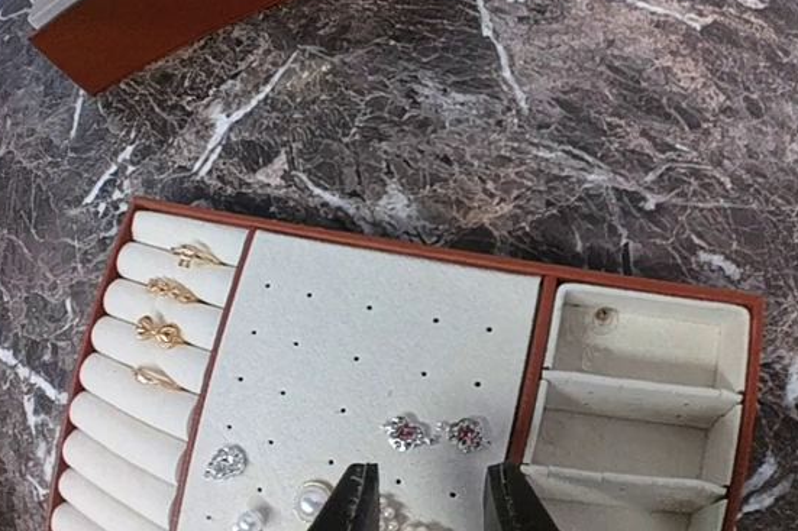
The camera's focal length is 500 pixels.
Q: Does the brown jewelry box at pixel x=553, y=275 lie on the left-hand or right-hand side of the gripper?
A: right
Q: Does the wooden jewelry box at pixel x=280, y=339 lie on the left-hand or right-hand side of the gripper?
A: left
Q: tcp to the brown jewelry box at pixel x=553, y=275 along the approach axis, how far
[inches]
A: 1.8
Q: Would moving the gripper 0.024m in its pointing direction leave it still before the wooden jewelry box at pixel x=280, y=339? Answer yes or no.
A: Yes
